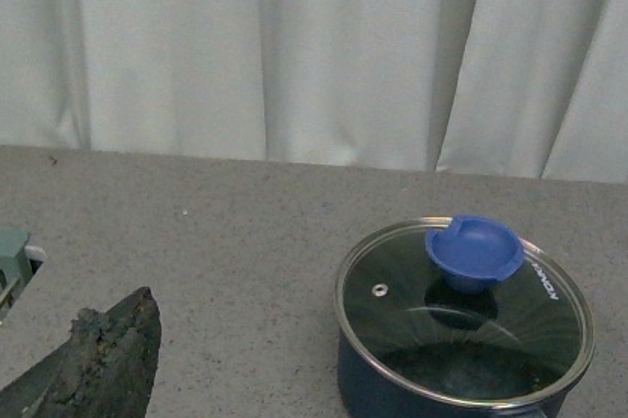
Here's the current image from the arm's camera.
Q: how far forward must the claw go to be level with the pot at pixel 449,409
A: 0.151 meters
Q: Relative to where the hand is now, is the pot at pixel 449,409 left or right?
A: right
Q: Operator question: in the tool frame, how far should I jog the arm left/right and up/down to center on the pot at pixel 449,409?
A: 0.045 meters right, 0.199 meters down
